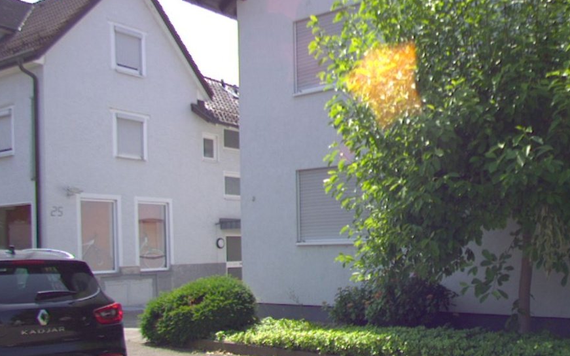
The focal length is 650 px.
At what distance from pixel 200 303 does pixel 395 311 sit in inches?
135

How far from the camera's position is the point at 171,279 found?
2216cm

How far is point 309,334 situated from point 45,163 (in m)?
12.4

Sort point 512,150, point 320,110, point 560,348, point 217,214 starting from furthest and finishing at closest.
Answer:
point 217,214, point 320,110, point 560,348, point 512,150

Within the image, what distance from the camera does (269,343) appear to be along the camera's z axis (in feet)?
29.7

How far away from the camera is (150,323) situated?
5.34 meters

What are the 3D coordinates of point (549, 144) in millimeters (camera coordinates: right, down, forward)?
(2348, -302, 5589)

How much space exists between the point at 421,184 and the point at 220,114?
17.2 m

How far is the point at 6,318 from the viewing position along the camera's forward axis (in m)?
4.61

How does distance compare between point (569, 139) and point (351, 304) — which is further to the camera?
point (351, 304)

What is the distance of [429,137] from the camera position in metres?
6.31

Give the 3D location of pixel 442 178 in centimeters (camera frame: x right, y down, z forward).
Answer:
(171, 0, 691)

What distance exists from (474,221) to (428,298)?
2622mm

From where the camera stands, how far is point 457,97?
6000 millimetres

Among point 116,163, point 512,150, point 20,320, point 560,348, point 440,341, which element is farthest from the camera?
point 116,163

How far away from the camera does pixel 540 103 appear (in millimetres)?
6109

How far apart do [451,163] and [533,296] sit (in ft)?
12.0

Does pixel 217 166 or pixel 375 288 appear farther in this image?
pixel 217 166

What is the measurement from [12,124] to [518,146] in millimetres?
17005

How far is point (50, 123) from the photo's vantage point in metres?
19.0

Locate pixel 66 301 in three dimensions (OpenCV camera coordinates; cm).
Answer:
(-156, 88, 497)

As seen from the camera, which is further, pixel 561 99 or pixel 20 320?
pixel 561 99

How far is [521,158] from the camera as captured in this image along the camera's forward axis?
568 cm
